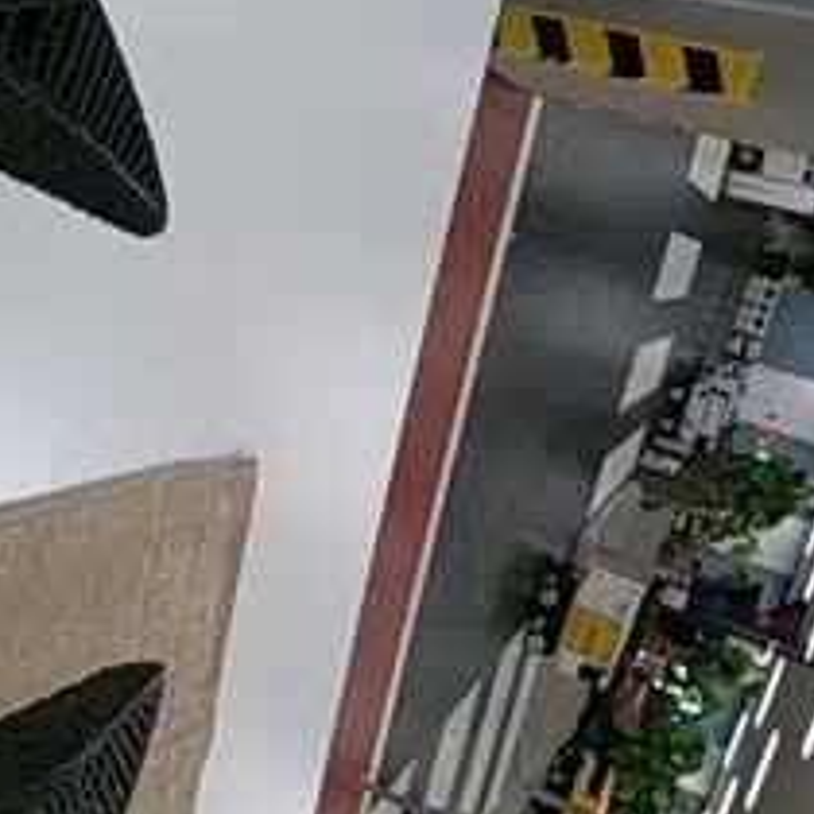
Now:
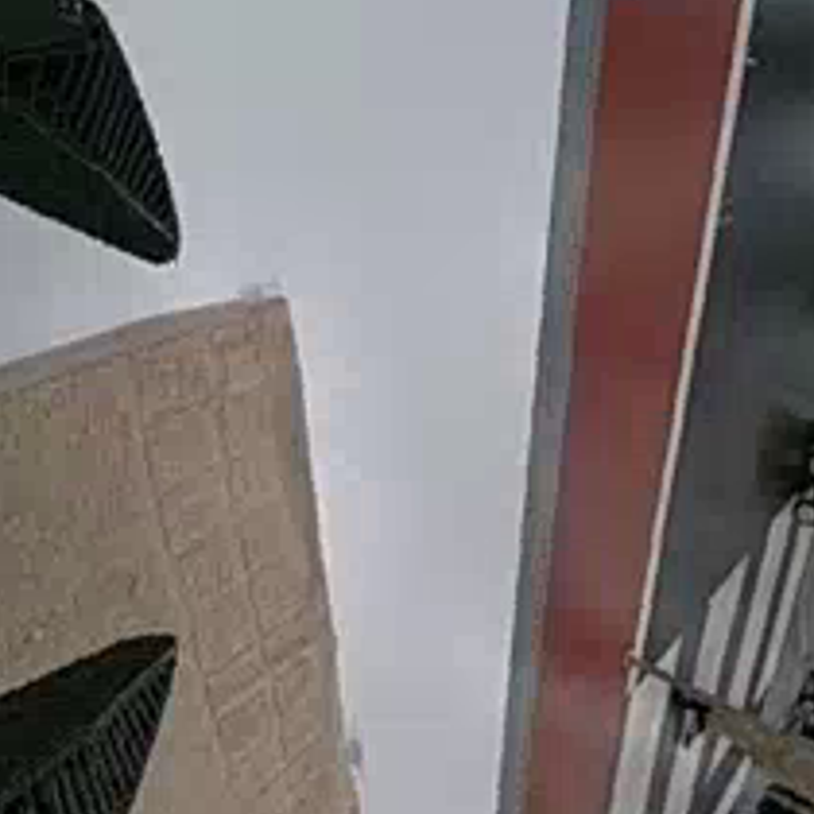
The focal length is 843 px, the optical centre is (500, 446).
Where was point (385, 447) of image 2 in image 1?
[281, 564]
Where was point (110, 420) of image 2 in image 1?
[137, 535]
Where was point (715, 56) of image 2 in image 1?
[484, 230]
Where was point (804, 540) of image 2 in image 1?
[532, 668]
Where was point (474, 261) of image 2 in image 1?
[358, 428]
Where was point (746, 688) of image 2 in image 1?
[473, 810]
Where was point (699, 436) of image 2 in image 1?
[445, 563]
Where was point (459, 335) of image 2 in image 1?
[340, 481]
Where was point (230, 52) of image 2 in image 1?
[253, 292]
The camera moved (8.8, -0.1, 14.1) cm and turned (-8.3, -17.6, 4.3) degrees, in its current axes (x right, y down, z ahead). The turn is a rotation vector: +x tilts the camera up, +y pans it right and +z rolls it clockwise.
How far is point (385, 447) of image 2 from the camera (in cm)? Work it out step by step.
Same point in image 1: (281, 564)
Lens distortion: small
Corrected for the turn = (281, 564) rotated by (8.3, 17.6, -4.3) degrees = (550, 444)
Disparity in x = 550 - 385 = 165 px
Pixels from centre = 550 - 500 = 50 px
Depth = (focal length * move right - pixels from centre * move ahead) / disparity = (843 * 8.8 - 50 * 14.1) / 165 = (7418.4 - 705) / 165 = 6713.4 / 165 = 40.7 cm
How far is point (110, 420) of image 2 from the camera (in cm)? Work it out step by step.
Same point in image 1: (137, 535)
Lens distortion: small
Corrected for the turn = (137, 535) rotated by (8.3, 17.6, -4.3) degrees = (420, 425)
Disparity in x = 420 - 110 = 310 px
Pixels from centre = 420 - 500 = -80 px
Depth = (focal length * move right - pixels from centre * move ahead) / disparity = (843 * 8.8 - (-80) * 14.1) / 310 = (7418.4 - (-1128)) / 310 = 8546.4 / 310 = 27.6 cm
